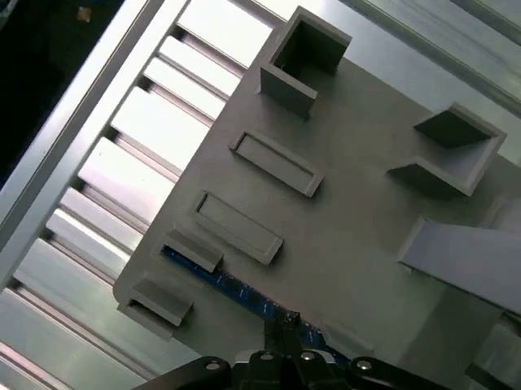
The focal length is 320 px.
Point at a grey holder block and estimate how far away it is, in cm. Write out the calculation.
Location: (257, 148)
Edge pixels: (239, 137), (317, 185)
Size in pixels = √((317 − 239)² + (185 − 137)²) = 92 px
Real size ≈ 5.4 cm
Depth = focal length × real size ÷ size in pixels = 320 × 5.4 ÷ 92 = 18.8 cm
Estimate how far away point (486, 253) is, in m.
0.134
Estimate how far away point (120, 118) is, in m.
0.210
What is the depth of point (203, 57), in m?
0.210
